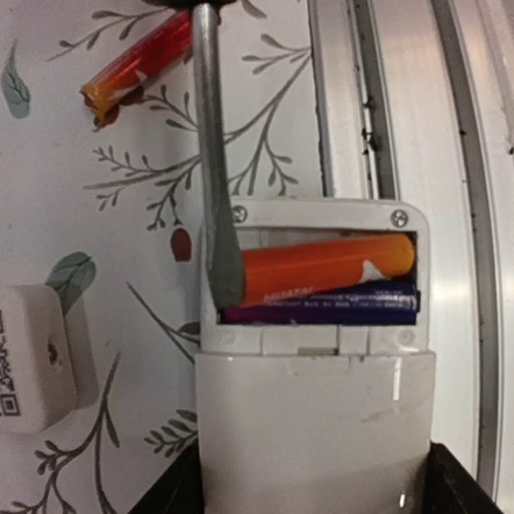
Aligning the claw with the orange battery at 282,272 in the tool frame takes 0.7 centimetres left and 5.0 centimetres up.
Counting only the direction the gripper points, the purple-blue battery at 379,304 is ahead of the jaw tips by 1.1 centimetres.
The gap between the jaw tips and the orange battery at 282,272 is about 5.2 centimetres.
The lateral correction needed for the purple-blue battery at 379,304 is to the right.
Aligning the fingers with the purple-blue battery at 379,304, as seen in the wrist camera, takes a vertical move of 4.2 centimetres up.
